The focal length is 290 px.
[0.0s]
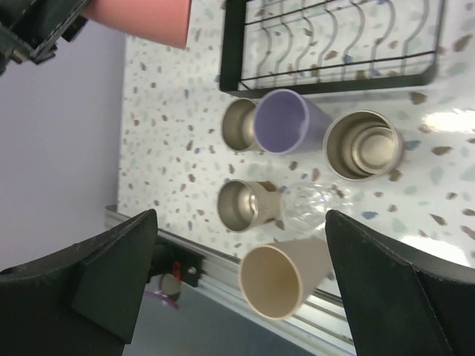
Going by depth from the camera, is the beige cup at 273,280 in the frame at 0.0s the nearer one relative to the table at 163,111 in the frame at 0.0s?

yes

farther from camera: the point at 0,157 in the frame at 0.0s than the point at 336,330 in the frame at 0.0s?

yes

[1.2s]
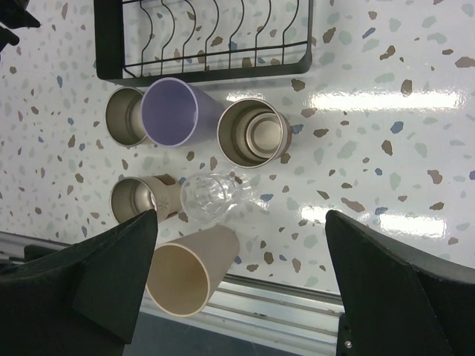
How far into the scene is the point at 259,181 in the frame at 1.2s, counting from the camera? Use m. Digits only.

0.414

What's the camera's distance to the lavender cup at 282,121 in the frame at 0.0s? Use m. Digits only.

0.397

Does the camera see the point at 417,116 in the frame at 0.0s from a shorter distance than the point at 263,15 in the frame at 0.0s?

yes

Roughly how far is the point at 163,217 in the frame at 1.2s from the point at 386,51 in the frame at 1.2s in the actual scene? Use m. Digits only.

0.355

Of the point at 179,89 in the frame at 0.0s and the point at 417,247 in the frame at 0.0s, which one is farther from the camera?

point at 179,89 in the frame at 0.0s

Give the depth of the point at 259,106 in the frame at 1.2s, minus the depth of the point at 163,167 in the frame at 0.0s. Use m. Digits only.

-0.300

